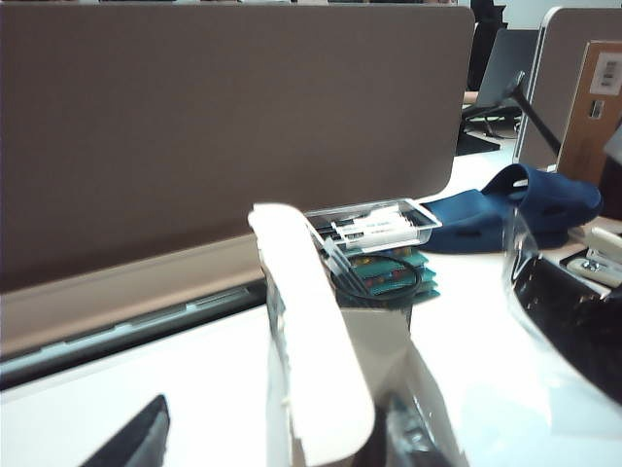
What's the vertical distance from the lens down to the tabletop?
The camera is at 334mm.

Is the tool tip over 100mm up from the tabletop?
yes

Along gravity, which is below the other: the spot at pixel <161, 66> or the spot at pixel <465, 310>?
It's the spot at pixel <465, 310>.

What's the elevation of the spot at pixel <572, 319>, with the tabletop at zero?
Its height is 173mm.

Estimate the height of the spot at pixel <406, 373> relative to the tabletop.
Its height is 152mm.

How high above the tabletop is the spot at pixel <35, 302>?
Its height is 37mm.

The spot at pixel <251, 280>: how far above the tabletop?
Its height is 0mm.

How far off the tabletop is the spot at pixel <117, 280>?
Its height is 37mm.

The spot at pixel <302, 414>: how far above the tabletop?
Its height is 245mm.

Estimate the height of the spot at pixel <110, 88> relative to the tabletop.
It's 257mm up.

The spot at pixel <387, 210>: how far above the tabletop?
It's 74mm up.

